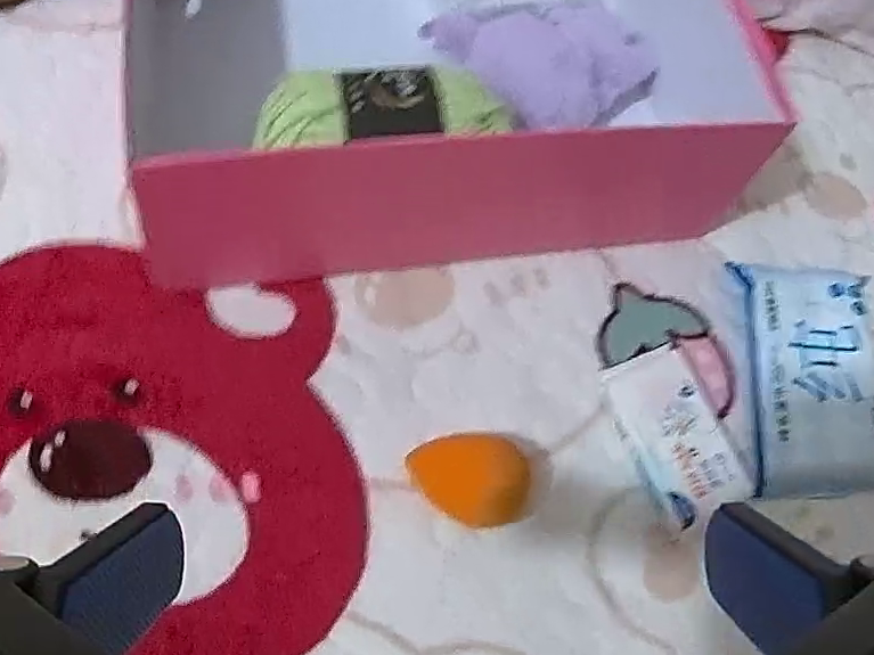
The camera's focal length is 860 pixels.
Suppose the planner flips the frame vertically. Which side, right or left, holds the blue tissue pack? right
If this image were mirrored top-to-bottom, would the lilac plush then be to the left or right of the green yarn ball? right
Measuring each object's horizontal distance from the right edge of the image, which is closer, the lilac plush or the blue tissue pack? the blue tissue pack
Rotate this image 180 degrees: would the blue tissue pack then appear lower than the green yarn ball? no
